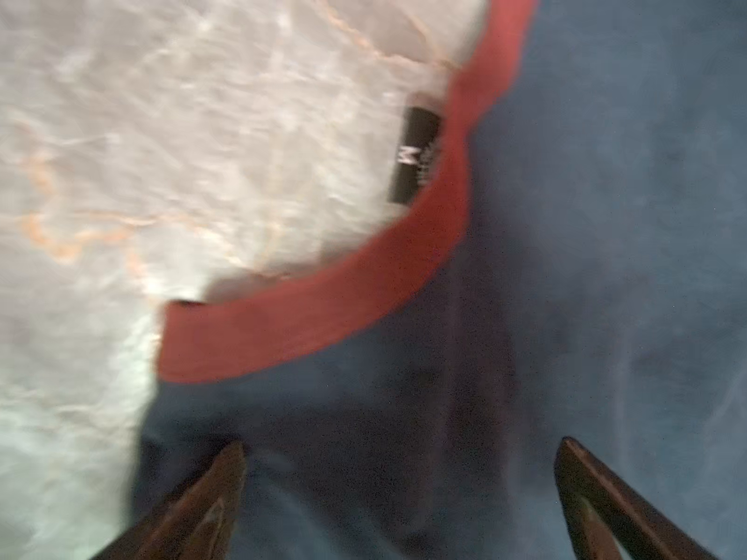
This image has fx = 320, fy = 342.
**fingers -> the black size label seen at [416, 156]: lateral, vertical, depth? Tell me briefly.**
Should be 0.007m to the right, 0.074m up and 0.053m forward.

